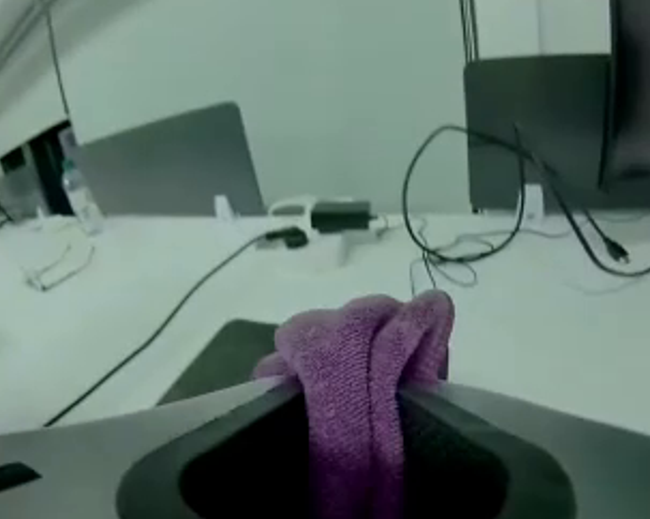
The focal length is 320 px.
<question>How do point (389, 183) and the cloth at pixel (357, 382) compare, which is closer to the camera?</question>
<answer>The cloth at pixel (357, 382)</answer>
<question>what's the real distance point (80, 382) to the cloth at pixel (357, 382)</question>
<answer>0.409 m</answer>
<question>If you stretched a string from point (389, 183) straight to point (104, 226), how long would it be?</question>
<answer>0.846 m</answer>
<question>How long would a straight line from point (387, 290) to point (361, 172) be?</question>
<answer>0.511 m</answer>
